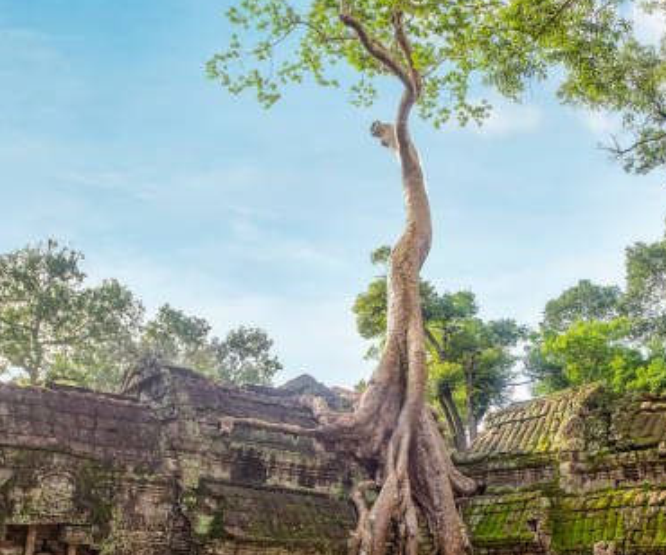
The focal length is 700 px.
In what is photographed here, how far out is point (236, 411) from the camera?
591 inches

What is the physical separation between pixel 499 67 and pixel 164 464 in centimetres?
1110

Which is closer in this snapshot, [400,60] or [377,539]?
[377,539]

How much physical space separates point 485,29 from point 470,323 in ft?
55.3

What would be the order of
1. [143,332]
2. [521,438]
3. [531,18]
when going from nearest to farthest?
[531,18], [521,438], [143,332]

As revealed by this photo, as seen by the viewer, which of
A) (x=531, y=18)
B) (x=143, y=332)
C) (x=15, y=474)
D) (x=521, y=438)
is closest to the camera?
(x=15, y=474)

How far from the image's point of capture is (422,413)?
51.4ft

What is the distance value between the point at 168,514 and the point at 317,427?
376 cm

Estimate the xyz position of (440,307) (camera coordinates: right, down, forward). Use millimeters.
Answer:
(4801, 1345, 30902)

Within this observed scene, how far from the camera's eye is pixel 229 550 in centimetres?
1220

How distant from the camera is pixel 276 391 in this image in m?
17.0

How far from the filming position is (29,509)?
1165 cm

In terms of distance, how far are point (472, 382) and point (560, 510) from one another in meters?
16.5

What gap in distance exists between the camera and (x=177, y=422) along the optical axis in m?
13.8

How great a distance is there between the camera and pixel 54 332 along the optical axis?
29.5 metres

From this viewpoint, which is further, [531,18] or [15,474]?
[531,18]

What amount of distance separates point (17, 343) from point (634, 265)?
28.5m

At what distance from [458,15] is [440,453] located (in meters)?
10.2

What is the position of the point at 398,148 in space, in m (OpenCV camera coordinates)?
(1.76, -3.37, 18.51)

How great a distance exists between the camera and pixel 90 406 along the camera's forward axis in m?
13.6

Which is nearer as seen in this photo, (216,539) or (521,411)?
(216,539)

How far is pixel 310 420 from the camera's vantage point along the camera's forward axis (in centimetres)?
1619

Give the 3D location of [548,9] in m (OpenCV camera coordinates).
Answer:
(4.24, -5.24, 13.73)
